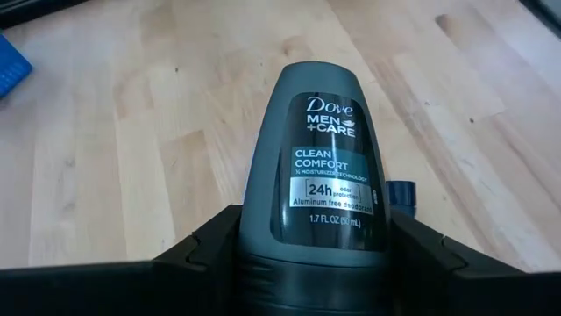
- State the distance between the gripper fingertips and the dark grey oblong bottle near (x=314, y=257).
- I'd put it at 38 mm.
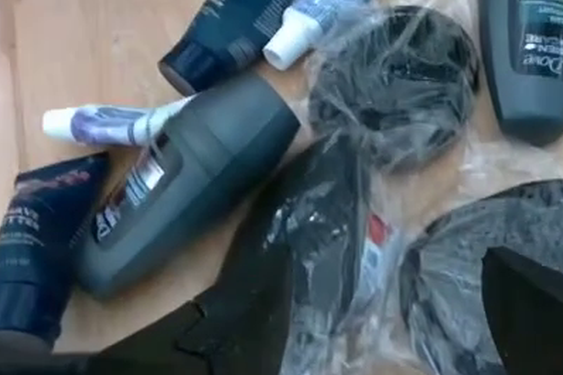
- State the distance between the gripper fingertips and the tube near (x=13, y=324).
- I'd put it at 135 mm.
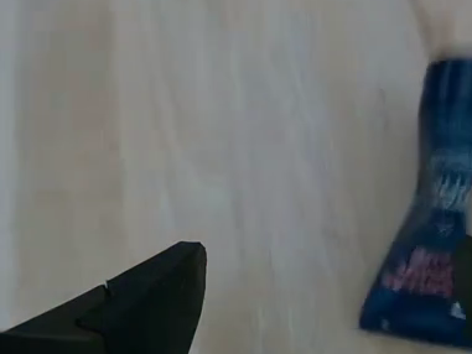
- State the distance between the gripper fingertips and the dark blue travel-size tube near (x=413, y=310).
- I'd put it at 53 mm.
